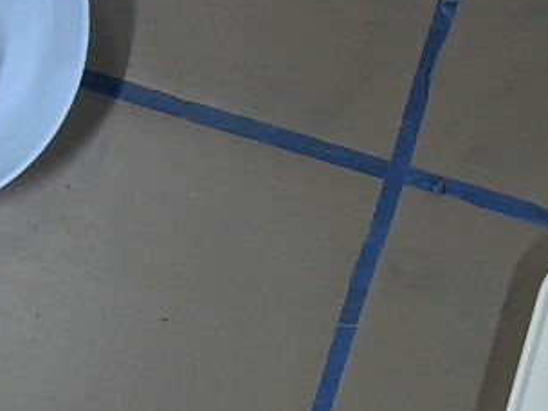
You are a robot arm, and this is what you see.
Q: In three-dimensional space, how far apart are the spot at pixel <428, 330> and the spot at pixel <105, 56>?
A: 0.220 metres
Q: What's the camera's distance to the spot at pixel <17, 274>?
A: 0.448 metres
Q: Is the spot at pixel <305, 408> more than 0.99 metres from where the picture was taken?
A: No
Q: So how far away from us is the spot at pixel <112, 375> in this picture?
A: 0.448 metres
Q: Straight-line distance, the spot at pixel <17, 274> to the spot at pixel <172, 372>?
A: 0.097 metres
